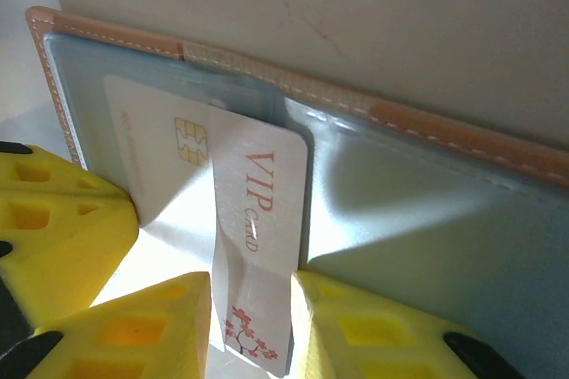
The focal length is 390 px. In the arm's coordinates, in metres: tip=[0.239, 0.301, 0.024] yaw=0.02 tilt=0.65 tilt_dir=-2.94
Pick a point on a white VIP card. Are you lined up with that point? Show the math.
White VIP card: at (179, 160)
Where the gripper would land, going straight down: (262, 279)
Error right in the picture ≈ -0.026 m
Error up in the picture ≈ 0.025 m
Picture right, in the arm's axes = (cos(yaw), sin(yaw)) = (cos(0.02), sin(0.02)) = (1.000, 0.020)
Picture up, in the arm's axes = (-sin(yaw), cos(yaw)) = (-0.020, 1.000)
Move = error right × picture right + error up × picture up = -0.026 × (1.000, 0.020) + 0.025 × (-0.020, 1.000) = (-0.026, 0.024) m
Goal = tip + move = (0.239, 0.301) + (-0.026, 0.024) = (0.213, 0.325) m
Distance to move = √((-0.026)² + 0.024²) = 0.035 m
Lined up (within 0.02 m)? 0.035 ≥ 0.02, so no
